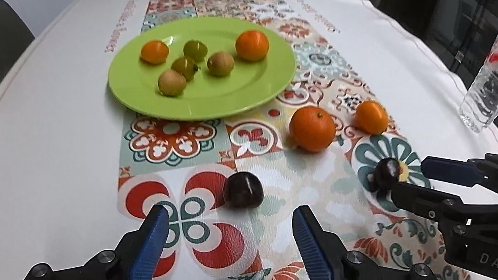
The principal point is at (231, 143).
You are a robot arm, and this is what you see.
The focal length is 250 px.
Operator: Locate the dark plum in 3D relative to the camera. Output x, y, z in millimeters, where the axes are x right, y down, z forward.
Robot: (8, 29, 161)
